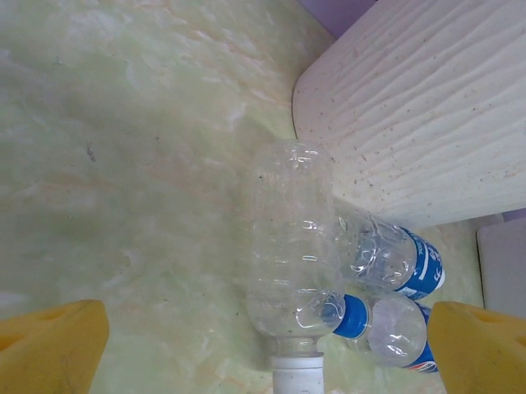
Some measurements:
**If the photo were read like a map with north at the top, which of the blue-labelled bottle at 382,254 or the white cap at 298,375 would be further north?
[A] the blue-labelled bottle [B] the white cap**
[A] the blue-labelled bottle

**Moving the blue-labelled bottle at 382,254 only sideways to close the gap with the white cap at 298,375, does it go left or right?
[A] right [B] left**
[B] left

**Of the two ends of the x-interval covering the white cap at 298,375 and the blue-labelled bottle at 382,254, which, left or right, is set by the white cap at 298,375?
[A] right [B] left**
[B] left

